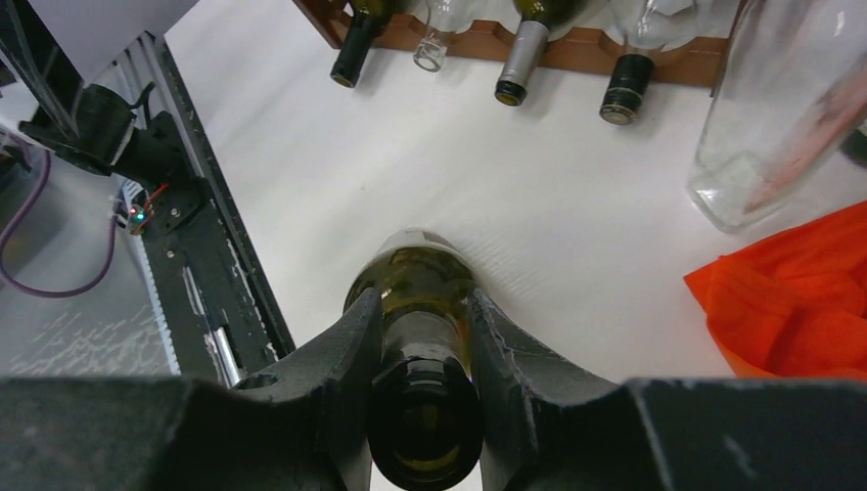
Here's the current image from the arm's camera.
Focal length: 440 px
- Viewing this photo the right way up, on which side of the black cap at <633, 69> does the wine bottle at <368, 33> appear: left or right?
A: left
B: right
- A
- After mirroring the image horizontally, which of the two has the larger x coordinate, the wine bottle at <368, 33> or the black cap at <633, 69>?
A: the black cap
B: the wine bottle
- B
